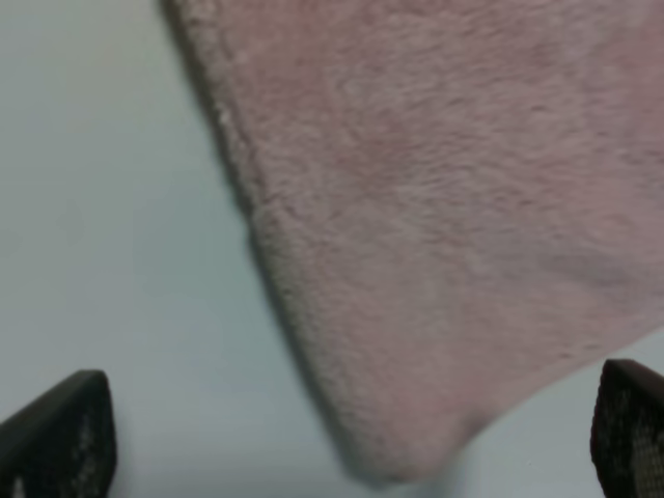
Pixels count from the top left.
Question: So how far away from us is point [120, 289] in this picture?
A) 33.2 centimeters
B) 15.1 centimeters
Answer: B) 15.1 centimeters

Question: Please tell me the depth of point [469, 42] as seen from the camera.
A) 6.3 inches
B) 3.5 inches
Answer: A) 6.3 inches

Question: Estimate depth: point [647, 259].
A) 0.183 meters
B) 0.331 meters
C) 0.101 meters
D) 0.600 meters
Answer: A) 0.183 meters

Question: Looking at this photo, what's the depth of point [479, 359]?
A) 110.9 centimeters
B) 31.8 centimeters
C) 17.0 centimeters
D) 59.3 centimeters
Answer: C) 17.0 centimeters

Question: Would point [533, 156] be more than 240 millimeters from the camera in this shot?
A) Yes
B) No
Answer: B) No

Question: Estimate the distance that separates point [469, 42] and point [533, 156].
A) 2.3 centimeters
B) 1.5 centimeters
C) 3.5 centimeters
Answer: C) 3.5 centimeters

